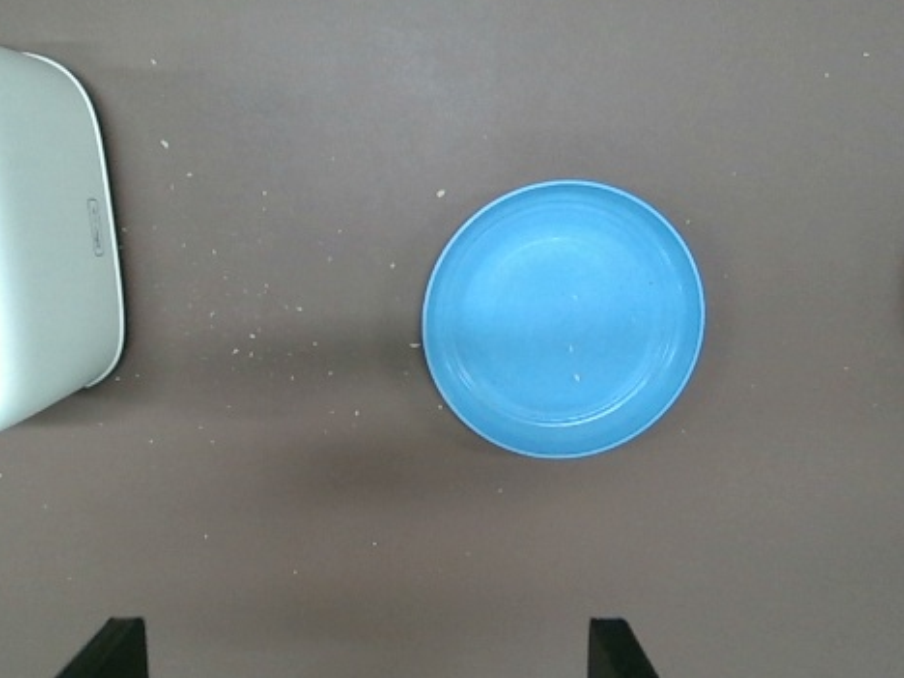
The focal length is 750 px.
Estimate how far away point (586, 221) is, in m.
0.524
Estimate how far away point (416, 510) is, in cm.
58.2
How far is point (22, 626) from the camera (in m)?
0.605
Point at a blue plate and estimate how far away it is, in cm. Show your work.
Pixel: (563, 302)
Edge pixels: (423, 319), (704, 319)
Size in the image = 704 - 423 = 281 px
Real size: about 19.7 cm
Depth = focal length * real size / size in the image = 750 * 19.7 / 281 = 52.6 cm
